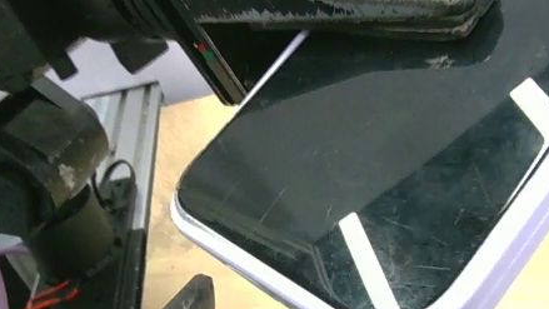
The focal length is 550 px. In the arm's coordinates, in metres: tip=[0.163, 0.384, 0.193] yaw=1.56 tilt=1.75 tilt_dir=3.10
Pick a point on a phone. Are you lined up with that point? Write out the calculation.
Phone: pixel (382, 183)
Spot straight below the gripper: (267, 284)
Error right in the image ≈ 0.030 m
Error up in the image ≈ -0.029 m (as if seen from straight overhead; perspective puts the point's pixel above the landing spot)
Image right, in the arm's axes = (cos(yaw), sin(yaw)) = (cos(1.56), sin(1.56)) = (0.011, 1.000)
Image up, in the arm's axes = (-sin(yaw), cos(yaw)) = (-1.000, 0.011)
Move = error right × image right + error up × image up = 0.030 × (0.011, 1.000) + (-0.029) × (-1.000, 0.011) = (0.029, 0.030) m
Target = tip + move = (0.163, 0.384) + (0.029, 0.030) = (0.192, 0.414) m
Length of the move = √(0.029² + 0.030²) = 0.042 m
Lined up (within 0.02 m)? 0.042 ≥ 0.02, so no
